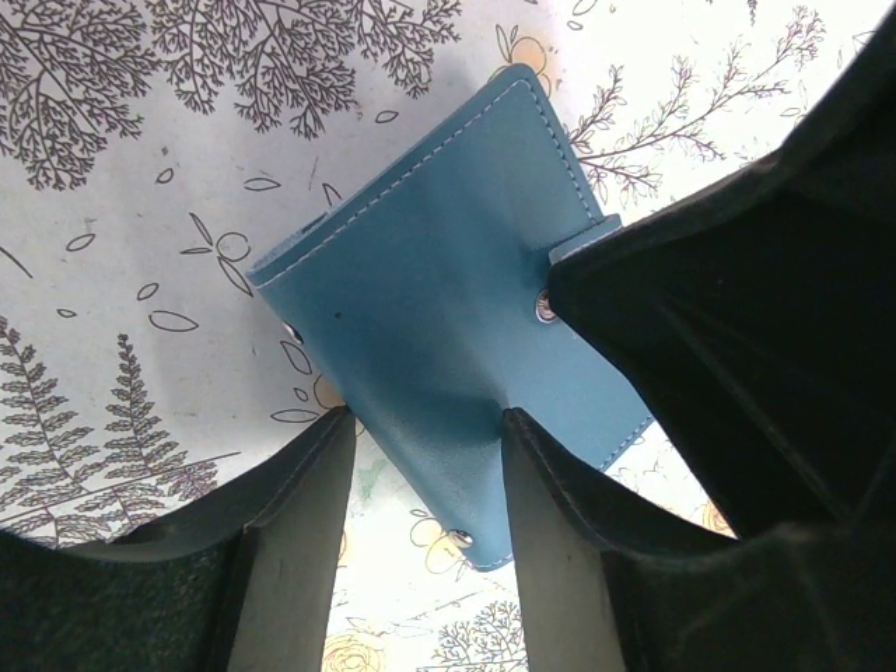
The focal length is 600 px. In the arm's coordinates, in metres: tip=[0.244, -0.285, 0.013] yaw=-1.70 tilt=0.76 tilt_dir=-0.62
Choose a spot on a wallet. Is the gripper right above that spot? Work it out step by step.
Wallet: pixel (402, 286)
Spot straight below the gripper: (428, 418)
Error right in the picture ≈ -0.010 m
Error up in the picture ≈ 0.034 m
Picture right, in the arm's axes = (cos(yaw), sin(yaw)) = (cos(-1.70), sin(-1.70)) = (-0.129, -0.992)
Picture up, in the arm's axes = (-sin(yaw), cos(yaw)) = (0.992, -0.129)
Move = error right · picture right + error up · picture up = -0.010 · (-0.129, -0.992) + 0.034 · (0.992, -0.129) = (0.035, 0.006) m
Target = tip + move = (0.244, -0.285) + (0.035, 0.006) = (0.279, -0.279) m
Distance to move = √(0.035² + 0.006²) = 0.036 m
Lined up (within 0.02 m)? 0.036 ≥ 0.02, so no
